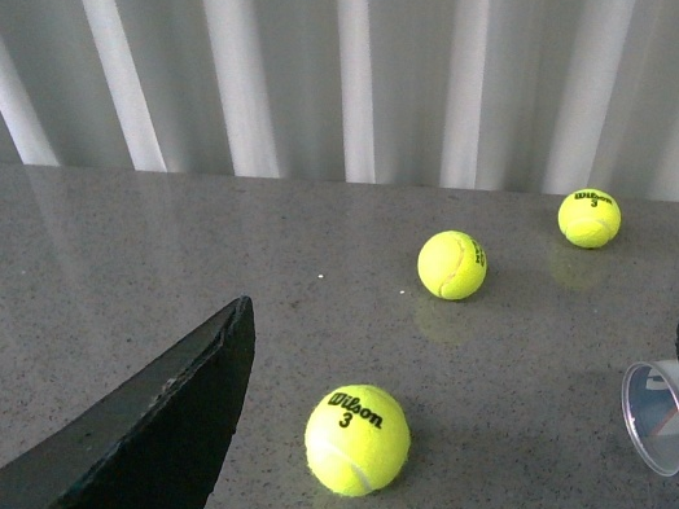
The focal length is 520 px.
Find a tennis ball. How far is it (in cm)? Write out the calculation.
Location: (358, 439)
Edges: (305, 440), (410, 440)
Size in pixels = 410 - 305 = 105 px
Physical size ~ 6.6 cm
Depth = focal length * physical size / size in pixels = 520 * 6.6 / 105 = 32.7 cm
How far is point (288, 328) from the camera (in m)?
0.464
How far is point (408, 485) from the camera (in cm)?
34.3
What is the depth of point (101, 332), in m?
0.447
